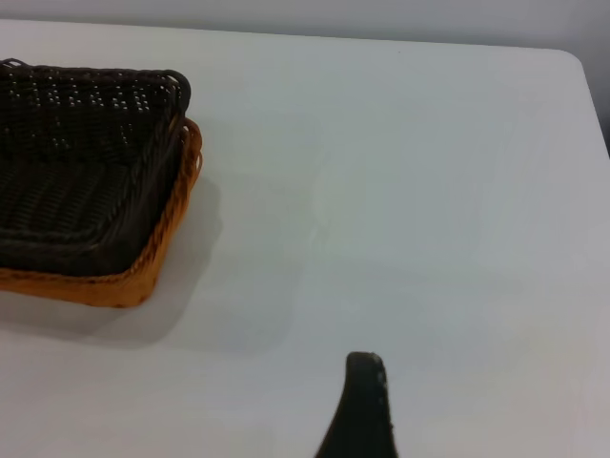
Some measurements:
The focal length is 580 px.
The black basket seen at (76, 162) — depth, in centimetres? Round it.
Approx. 59 centimetres
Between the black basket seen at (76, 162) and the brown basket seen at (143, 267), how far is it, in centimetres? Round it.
Approx. 20 centimetres
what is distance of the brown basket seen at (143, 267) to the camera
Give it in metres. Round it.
Approx. 0.45 metres
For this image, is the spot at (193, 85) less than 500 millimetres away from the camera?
No
